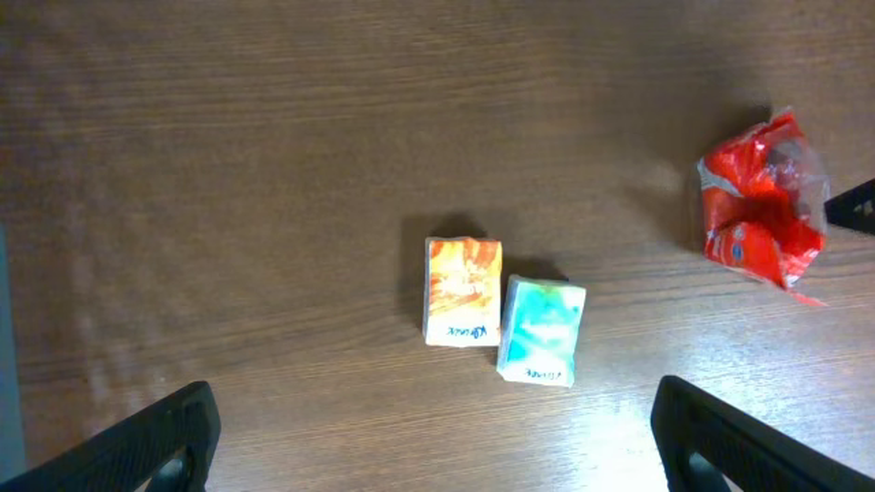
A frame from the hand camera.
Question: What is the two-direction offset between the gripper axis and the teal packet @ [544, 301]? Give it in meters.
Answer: The gripper should go 0.074 meters to the right and 0.100 meters down.

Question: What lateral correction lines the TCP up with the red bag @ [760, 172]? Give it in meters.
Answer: Something like 0.227 meters to the right.

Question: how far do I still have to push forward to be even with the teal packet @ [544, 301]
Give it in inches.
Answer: That'd be 7.6 inches.

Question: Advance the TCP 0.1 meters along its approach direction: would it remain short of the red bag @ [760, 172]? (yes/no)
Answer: yes

